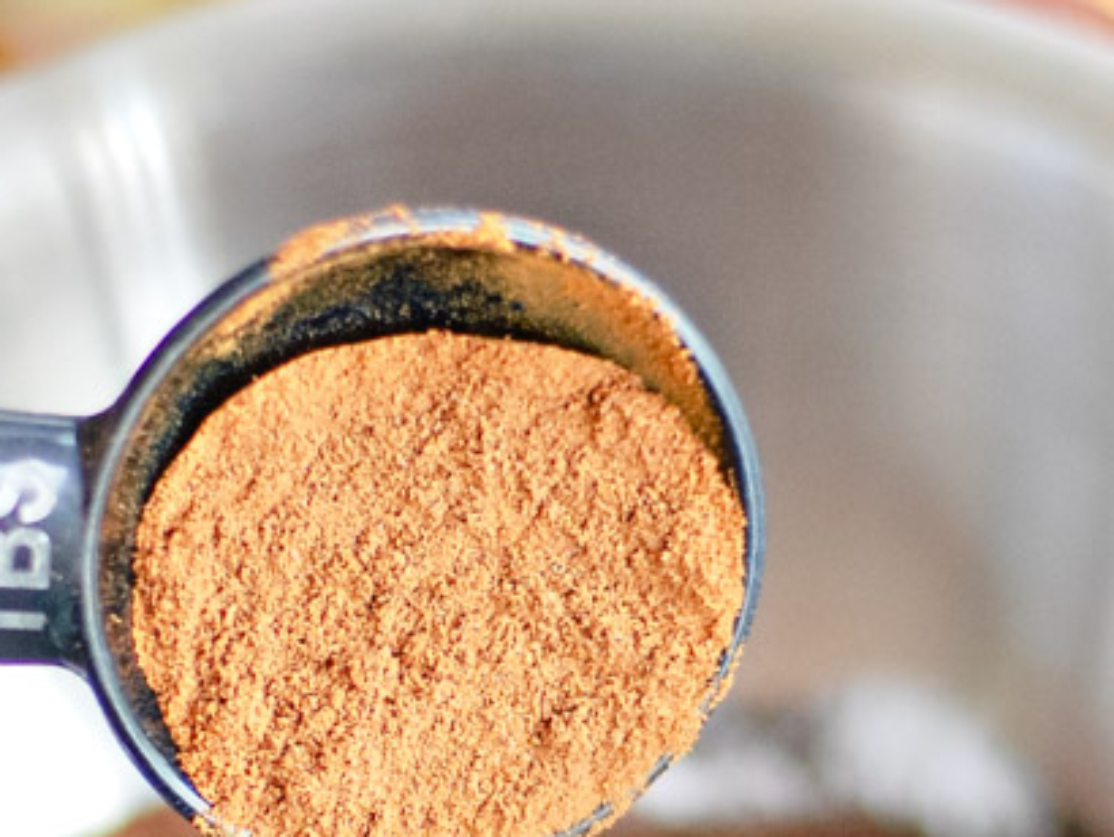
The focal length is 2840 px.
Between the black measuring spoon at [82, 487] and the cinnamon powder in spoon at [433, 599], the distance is 2.6cm.
